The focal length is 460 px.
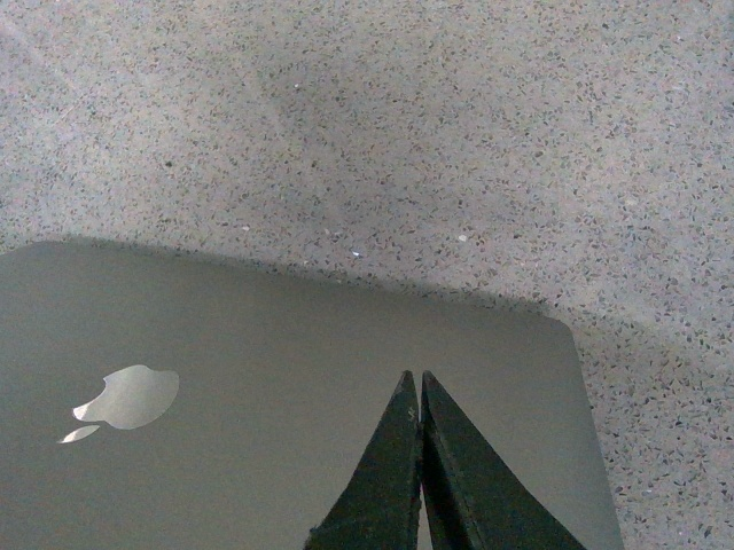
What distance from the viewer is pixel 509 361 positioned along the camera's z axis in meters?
0.215

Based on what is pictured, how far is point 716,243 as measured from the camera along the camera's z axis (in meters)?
0.219

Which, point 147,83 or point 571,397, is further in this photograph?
point 147,83

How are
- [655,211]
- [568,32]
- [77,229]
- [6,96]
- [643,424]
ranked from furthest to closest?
[6,96]
[77,229]
[568,32]
[655,211]
[643,424]

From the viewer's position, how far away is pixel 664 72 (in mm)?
243

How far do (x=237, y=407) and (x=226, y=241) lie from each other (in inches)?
3.76

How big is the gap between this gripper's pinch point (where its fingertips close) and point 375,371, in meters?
0.125

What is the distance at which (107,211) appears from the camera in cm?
28.5

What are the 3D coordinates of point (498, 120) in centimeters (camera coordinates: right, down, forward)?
(7.3, -8.9, 25.3)

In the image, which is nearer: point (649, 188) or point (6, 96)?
point (649, 188)

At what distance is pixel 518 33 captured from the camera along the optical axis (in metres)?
0.264

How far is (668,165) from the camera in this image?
231 millimetres

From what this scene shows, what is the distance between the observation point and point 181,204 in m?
0.276

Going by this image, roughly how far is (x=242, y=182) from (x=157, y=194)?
0.184 feet

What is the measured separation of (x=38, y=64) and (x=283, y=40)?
0.186 metres

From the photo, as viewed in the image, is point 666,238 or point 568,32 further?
point 568,32

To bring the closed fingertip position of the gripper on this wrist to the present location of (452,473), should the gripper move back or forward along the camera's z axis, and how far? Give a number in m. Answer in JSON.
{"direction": "back", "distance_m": 0.030}

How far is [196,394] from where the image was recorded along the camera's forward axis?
0.234 meters

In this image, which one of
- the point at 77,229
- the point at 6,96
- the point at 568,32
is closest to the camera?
the point at 568,32

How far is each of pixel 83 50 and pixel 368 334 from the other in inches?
11.49

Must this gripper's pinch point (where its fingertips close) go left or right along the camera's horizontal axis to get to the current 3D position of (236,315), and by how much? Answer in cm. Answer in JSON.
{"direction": "left", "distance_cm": 7.8}

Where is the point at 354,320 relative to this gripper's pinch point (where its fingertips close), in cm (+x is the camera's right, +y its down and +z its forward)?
(-1.4, -0.2, 13.2)

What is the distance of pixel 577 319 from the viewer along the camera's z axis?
22.2cm

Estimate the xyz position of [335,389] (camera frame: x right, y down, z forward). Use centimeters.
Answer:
(-1.6, 5.3, 22.4)

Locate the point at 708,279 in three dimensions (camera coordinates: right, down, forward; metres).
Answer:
(0.163, -0.001, 0.216)

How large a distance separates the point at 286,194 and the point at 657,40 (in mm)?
223

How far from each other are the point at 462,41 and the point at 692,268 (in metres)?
0.176
